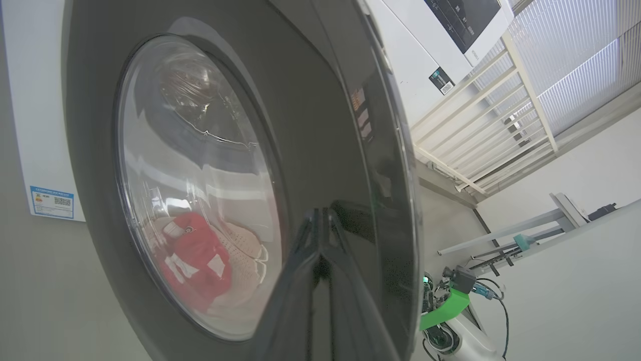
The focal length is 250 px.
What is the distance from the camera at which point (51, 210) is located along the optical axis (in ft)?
1.305

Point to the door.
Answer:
(310, 126)
